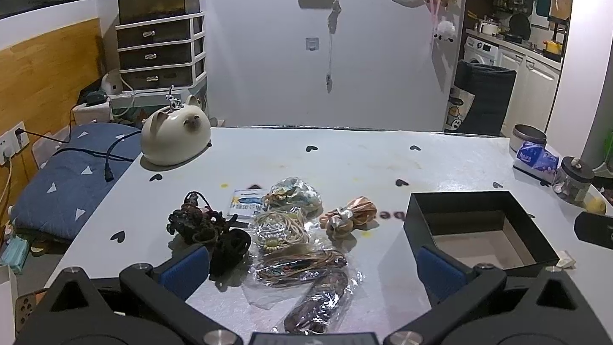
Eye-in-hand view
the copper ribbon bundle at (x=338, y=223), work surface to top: 3.8 cm
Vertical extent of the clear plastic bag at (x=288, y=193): 4.4 cm
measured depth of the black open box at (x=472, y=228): 49.1 cm
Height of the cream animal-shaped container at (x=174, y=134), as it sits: 10.6 cm
